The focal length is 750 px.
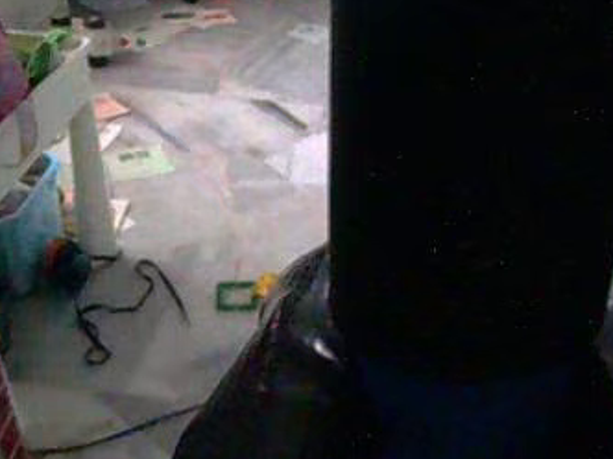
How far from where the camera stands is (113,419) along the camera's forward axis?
110.6 centimetres

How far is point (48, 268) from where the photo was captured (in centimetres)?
131.2

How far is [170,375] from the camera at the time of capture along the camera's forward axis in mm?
1177

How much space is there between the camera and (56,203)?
1365mm

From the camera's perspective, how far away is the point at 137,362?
119.8 centimetres

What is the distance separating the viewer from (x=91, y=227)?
1.344m

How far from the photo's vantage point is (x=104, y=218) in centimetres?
135.4

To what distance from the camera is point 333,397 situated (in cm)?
6.5

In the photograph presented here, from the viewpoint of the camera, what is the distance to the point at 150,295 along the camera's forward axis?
52.32 inches
